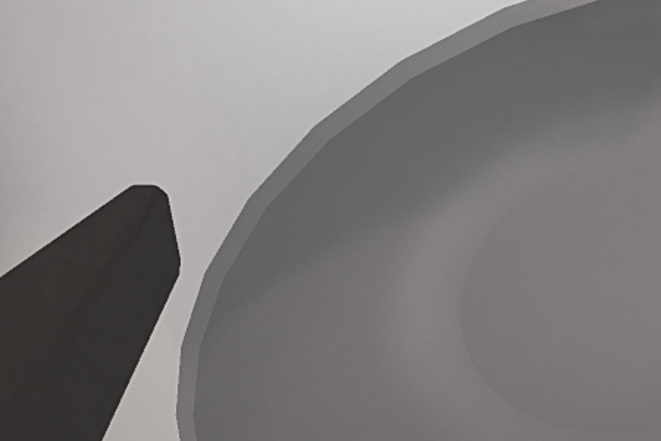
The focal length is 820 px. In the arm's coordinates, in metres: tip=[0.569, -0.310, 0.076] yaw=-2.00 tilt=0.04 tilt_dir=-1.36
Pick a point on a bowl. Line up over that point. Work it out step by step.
Bowl: at (557, 255)
Spot straight below the gripper: (449, 135)
Offset right in the picture ≈ 0.024 m
Offset up in the picture ≈ -0.036 m
Picture right, in the arm's axes = (cos(yaw), sin(yaw)) = (cos(-2.00), sin(-2.00)) = (-0.416, -0.909)
Picture up, in the arm's axes = (-sin(yaw), cos(yaw)) = (0.909, -0.416)
Move = offset right × picture right + offset up × picture up = 0.024 × (-0.416, -0.909) + (-0.036) × (0.909, -0.416) = (-0.043, -0.007) m
New position = tip + move = (0.569, -0.310) + (-0.043, -0.007) = (0.526, -0.317) m
Distance to move = √((-0.043)² + (-0.007)²) = 0.044 m
Lined up already (within 0.02 m)? 0.044 ≥ 0.02, so no
